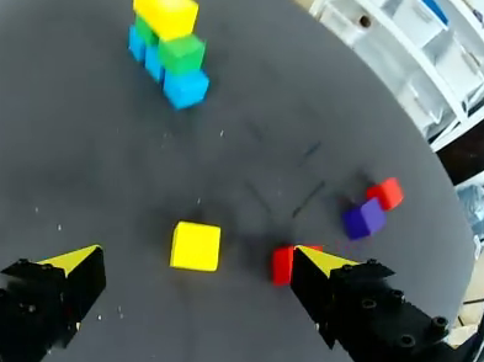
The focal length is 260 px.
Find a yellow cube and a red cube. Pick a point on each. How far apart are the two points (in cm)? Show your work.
Yellow cube: at (196, 245), depth: about 16.7 cm
Red cube: at (285, 264), depth: about 18.1 cm
Gap in the image plane: about 7.0 cm
Depth gap = 18.1 - 16.7 = 1.4 cm
Total distance = sqrt(gap in the image plane^2 + depth gap^2) = sqrt(7.0^2 + 1.4^2) = 7.1 cm
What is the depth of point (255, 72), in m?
0.293
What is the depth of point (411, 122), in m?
0.340
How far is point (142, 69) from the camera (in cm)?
26.0
